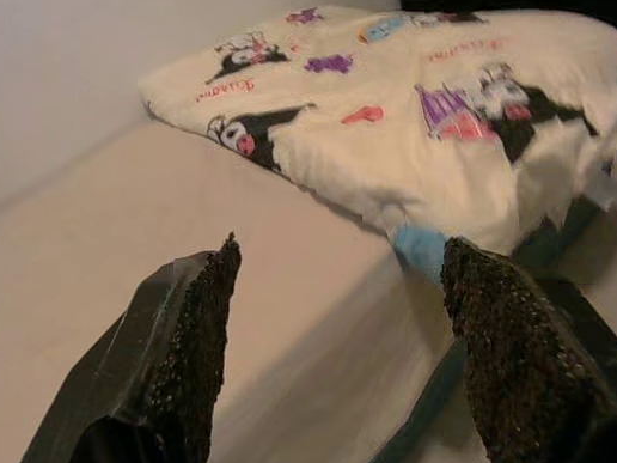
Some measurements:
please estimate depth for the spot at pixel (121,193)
The depth is 94.3 cm.
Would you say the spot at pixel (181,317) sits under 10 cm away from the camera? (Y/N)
Y
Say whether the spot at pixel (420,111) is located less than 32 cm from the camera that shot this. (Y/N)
N
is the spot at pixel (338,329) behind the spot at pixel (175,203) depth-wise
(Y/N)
N
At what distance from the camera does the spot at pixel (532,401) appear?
7.3 cm from the camera.
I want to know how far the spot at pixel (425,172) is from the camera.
Looks like 62.7 cm.
